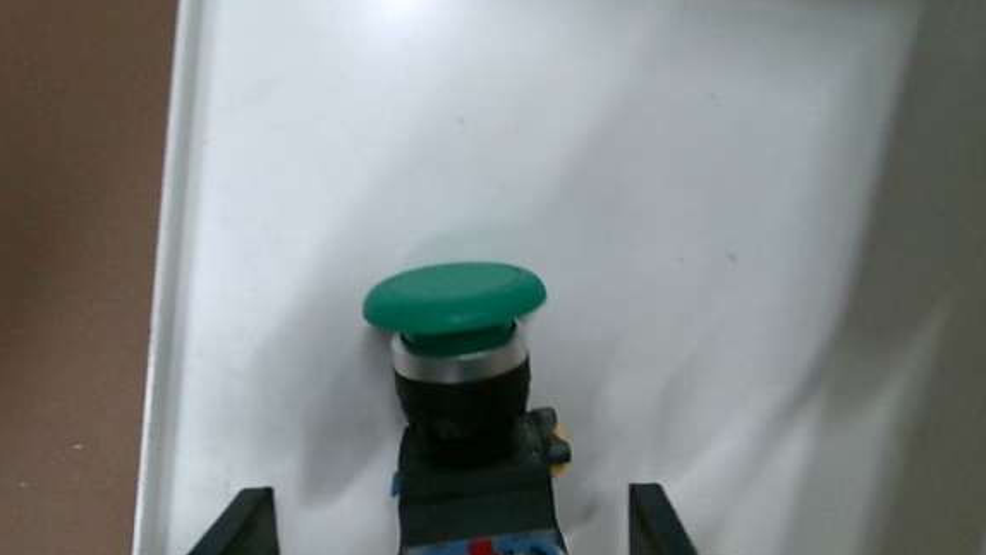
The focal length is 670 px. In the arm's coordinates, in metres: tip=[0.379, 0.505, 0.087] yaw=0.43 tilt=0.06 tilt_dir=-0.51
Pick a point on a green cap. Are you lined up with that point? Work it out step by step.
Green cap: at (447, 308)
Spot straight below the gripper: (451, 502)
Offset right in the picture ≈ 0.001 m
Offset up in the picture ≈ 0.051 m
Picture right, in the arm's axes = (cos(yaw), sin(yaw)) = (cos(0.43), sin(0.43)) = (0.909, 0.417)
Picture up, in the arm's axes = (-sin(yaw), cos(yaw)) = (-0.417, 0.909)
Move = offset right × picture right + offset up × picture up = 0.001 × (0.909, 0.417) + 0.051 × (-0.417, 0.909) = (-0.020, 0.047) m
Goal = tip + move = (0.379, 0.505) + (-0.020, 0.047) = (0.359, 0.552) m
Distance to move = √((-0.020)² + 0.047²) = 0.051 m
Lined up (within 0.02 m)? 0.051 ≥ 0.02, so no
